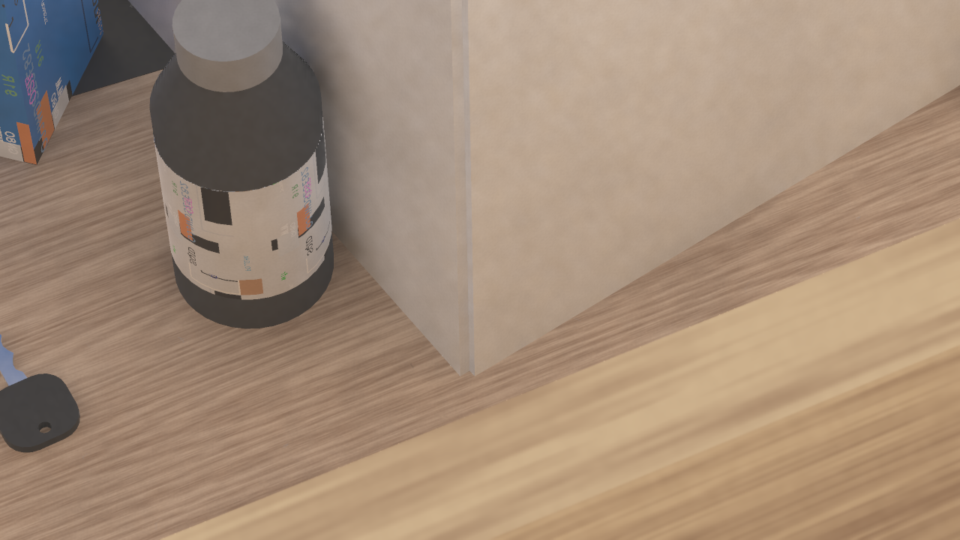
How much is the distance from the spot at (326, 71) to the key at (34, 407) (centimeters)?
13.4
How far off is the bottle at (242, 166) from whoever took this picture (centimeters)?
84.8
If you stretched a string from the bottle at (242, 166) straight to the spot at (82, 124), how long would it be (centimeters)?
12.8
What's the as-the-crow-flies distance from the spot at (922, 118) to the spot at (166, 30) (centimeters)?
24.5
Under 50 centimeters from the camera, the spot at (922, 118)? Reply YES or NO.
NO
